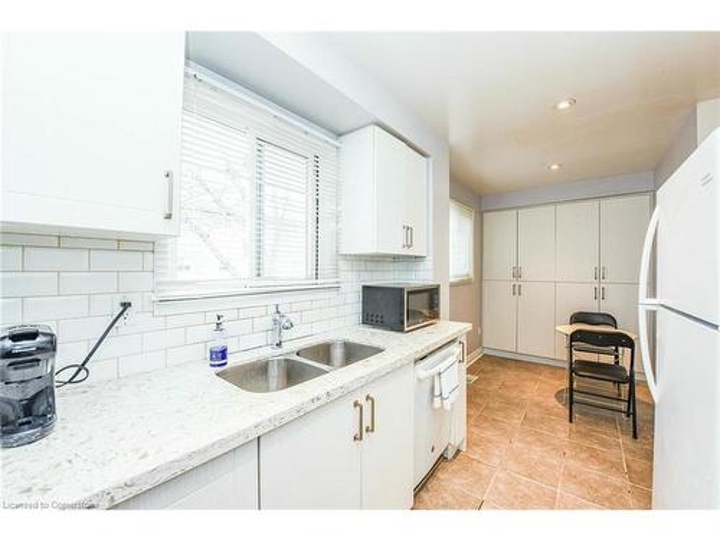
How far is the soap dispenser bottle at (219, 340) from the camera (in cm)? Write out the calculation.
Opposite edges: (218, 313), (218, 367)
Real size ≈ 22.9 cm
Size in pixels = 367 - 313 = 54 px
Focal length ≈ 290 px
Depth = focal length * real size / size in pixels = 290 * 22.9 / 54 = 123.0 cm
